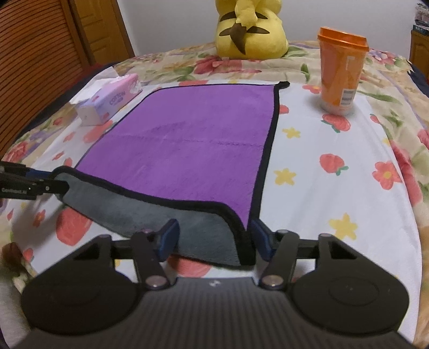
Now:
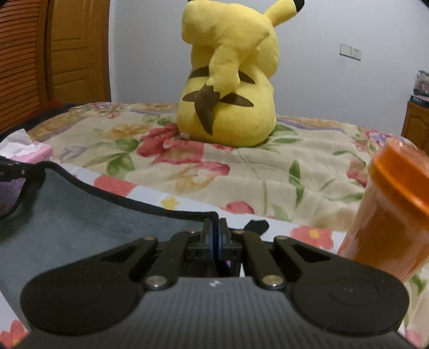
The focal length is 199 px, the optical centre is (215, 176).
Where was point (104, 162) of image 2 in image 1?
[173, 81]
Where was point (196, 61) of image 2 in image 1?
[222, 10]
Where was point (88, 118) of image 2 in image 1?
[136, 66]
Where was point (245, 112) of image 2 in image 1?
[264, 37]
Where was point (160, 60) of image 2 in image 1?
[175, 15]
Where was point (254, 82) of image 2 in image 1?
[267, 18]
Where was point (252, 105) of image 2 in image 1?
[268, 32]
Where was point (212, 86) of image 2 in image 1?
[240, 23]
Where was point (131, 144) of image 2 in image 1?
[187, 69]
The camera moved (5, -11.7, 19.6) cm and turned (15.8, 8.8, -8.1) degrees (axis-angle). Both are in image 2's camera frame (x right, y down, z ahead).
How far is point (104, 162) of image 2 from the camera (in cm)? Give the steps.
Same point in image 1: (173, 81)
Lens distortion: too large to triangulate
Estimated depth ≈ 36.2 cm
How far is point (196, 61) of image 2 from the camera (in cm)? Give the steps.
Same point in image 1: (222, 10)
Lens distortion: too large to triangulate
Estimated depth ≈ 41.1 cm
